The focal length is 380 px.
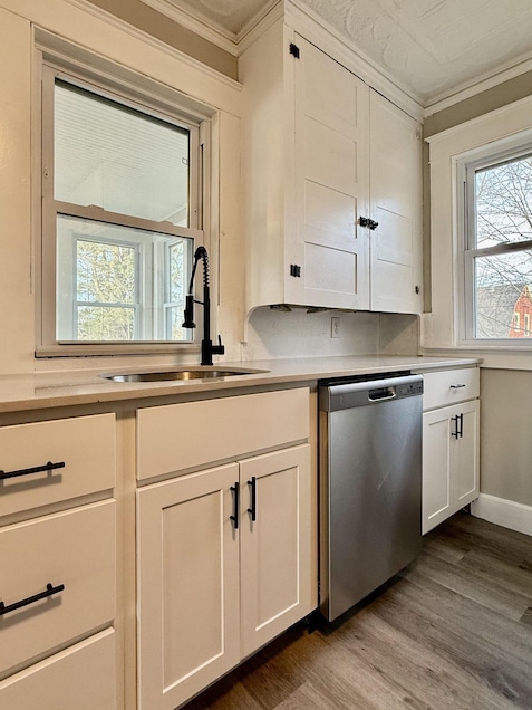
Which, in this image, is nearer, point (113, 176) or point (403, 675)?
point (403, 675)

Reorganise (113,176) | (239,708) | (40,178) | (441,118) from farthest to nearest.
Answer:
(441,118), (113,176), (40,178), (239,708)

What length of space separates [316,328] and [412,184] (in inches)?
44.8

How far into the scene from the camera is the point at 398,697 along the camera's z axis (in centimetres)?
119

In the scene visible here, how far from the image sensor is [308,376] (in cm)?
129

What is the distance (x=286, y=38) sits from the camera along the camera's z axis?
5.44 ft

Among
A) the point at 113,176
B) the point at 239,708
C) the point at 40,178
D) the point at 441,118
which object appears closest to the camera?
the point at 239,708

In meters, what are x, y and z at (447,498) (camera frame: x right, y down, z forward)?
(0.94, 0.73, 2.04)

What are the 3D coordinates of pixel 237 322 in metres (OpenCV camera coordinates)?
(-0.15, -0.17, 1.91)

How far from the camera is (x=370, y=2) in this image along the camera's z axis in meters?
1.70

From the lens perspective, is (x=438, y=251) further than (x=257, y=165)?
Yes

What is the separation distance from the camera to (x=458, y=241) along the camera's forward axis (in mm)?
2436

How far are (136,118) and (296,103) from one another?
0.73 meters

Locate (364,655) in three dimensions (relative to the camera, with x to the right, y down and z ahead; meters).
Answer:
(0.33, 1.00, 1.33)

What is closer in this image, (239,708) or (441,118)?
(239,708)

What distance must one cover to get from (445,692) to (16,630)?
3.96ft

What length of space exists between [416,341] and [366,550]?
1.56 meters

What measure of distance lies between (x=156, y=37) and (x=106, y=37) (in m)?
0.25

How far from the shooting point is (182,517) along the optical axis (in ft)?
3.36

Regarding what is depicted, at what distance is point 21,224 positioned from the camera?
4.23 ft

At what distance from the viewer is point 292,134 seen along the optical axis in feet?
5.61

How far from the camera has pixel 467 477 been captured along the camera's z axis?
7.26 ft

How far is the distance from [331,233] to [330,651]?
5.62ft
